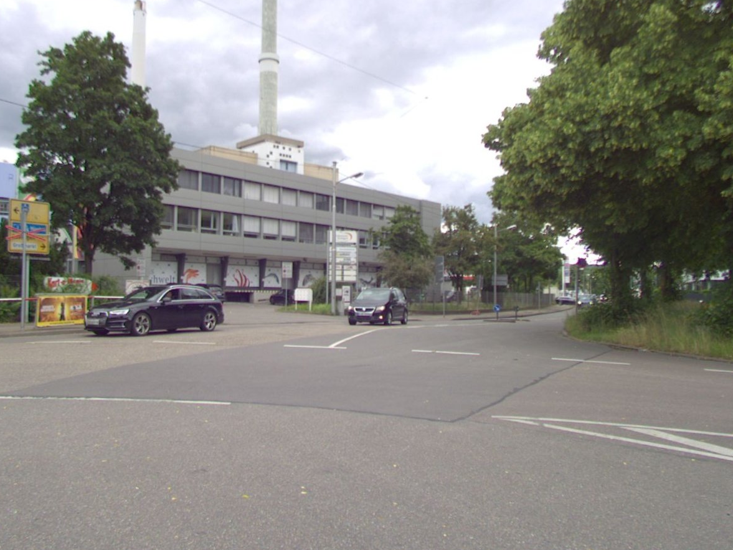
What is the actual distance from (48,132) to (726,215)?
21.9 meters

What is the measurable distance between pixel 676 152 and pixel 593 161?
195 cm

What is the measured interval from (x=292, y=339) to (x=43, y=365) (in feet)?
25.9

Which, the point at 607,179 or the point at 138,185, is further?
the point at 138,185

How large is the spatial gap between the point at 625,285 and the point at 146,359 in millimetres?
21659

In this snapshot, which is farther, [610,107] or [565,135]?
[565,135]

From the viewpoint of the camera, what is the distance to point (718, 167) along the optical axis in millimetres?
16703

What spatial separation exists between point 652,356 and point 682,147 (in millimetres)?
4883

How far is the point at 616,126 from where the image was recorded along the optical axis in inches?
631

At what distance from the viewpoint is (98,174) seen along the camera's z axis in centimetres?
2199

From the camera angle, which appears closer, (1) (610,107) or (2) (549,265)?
(1) (610,107)

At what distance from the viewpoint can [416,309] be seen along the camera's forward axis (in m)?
48.1

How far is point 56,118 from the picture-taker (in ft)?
73.1

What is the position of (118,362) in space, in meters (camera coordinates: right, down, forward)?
(-4.48, 1.53, 10.82)

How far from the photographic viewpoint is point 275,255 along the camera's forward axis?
192 ft

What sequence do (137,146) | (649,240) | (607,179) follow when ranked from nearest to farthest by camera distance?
1. (607,179)
2. (137,146)
3. (649,240)

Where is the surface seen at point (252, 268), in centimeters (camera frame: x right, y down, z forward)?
(-1126, -62, 6020)

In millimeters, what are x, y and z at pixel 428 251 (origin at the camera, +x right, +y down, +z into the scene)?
(4822, -1846, 51076)

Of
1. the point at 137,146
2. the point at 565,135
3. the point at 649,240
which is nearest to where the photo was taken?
the point at 565,135

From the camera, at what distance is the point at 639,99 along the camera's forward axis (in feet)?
51.4

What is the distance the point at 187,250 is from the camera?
50.3 m

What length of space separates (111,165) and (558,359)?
18.4 m

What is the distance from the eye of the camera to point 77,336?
665 inches
